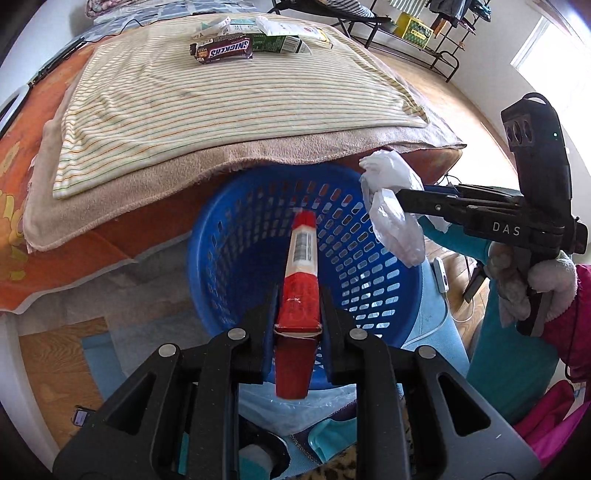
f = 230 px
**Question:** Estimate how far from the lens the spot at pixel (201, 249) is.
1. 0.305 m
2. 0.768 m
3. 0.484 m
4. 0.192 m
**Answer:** 4

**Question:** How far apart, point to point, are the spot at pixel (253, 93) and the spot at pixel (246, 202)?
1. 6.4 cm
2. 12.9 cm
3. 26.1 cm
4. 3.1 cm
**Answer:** 2

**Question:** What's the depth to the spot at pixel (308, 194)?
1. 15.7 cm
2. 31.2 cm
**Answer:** 2

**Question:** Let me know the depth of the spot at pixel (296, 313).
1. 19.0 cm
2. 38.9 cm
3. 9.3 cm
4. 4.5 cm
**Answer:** 3

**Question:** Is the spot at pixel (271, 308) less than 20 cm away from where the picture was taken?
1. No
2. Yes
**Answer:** 2

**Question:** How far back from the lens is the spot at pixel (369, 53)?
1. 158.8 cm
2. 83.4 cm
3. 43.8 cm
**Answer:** 3

